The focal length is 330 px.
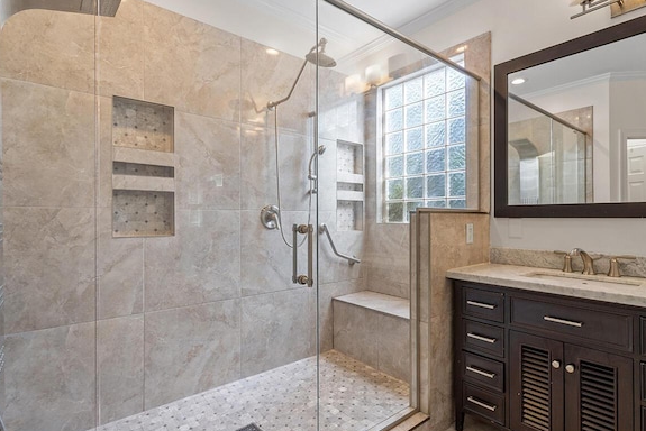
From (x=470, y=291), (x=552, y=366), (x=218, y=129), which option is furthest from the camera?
(x=218, y=129)

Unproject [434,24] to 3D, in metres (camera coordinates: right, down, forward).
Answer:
(0.85, -1.47, 2.51)

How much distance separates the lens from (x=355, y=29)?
80.7 inches

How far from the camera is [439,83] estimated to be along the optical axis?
2.29 m

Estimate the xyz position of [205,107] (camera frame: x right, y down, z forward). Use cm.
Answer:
(-76, -70, 213)

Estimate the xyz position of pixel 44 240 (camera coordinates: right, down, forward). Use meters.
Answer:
(-1.38, 0.13, 1.65)

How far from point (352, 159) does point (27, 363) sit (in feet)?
7.23

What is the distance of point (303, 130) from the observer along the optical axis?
7.92 ft

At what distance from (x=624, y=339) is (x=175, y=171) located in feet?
7.79

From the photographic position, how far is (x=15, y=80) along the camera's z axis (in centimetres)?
158

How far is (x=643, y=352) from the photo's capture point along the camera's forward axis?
3.99 feet

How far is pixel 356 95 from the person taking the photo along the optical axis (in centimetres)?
246

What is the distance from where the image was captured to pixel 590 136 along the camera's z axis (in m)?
1.75

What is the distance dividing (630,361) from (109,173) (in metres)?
2.59

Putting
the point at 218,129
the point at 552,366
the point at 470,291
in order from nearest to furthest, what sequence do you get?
the point at 552,366
the point at 470,291
the point at 218,129

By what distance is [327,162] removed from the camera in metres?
2.44

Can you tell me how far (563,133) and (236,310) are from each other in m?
2.32

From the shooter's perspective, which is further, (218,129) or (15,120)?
(218,129)

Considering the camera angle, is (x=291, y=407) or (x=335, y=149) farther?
(x=335, y=149)

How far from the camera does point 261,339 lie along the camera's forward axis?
2.38m

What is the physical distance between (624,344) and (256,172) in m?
2.13

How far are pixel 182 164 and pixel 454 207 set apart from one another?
1801 millimetres
